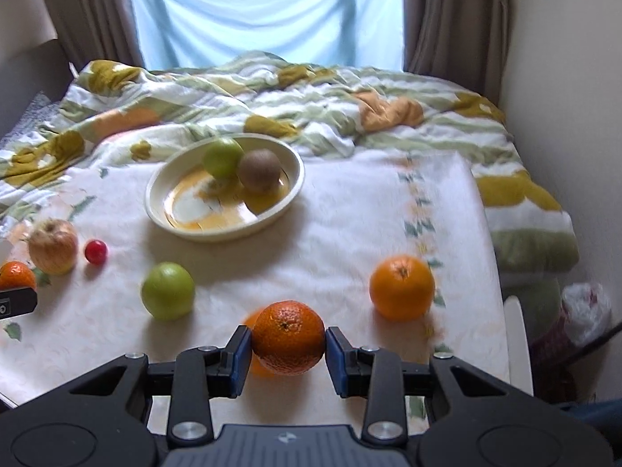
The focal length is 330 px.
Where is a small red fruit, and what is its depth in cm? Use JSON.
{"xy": [96, 249], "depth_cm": 34.1}
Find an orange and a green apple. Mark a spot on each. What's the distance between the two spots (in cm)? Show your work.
Orange: at (401, 288), depth ≈ 25.1 cm
Green apple: at (168, 285), depth ≈ 27.2 cm
Gap in the image plane ≈ 19.1 cm
Depth gap = 27.2 - 25.1 = 2.1 cm
Distance = √(gap in the image plane² + depth gap²) = √(19.1² + 2.1²) = 19.2 cm
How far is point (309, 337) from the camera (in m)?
0.13
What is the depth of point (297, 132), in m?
0.77
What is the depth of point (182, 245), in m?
0.36
